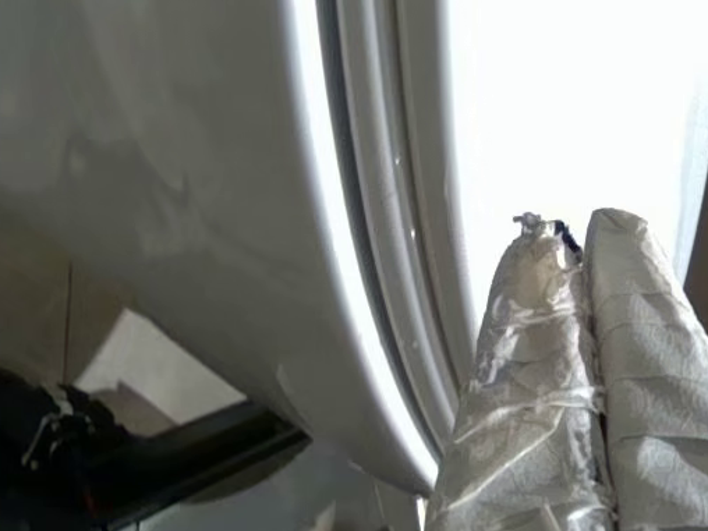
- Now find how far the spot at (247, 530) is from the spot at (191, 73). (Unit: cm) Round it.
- roughly 32 cm
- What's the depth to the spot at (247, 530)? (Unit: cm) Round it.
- 51 cm, roughly.
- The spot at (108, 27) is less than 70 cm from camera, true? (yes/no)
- yes
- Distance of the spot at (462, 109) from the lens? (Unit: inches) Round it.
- Around 10 in.
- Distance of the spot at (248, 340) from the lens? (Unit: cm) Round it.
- I'd say 33 cm.
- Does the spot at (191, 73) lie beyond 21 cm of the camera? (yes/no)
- yes
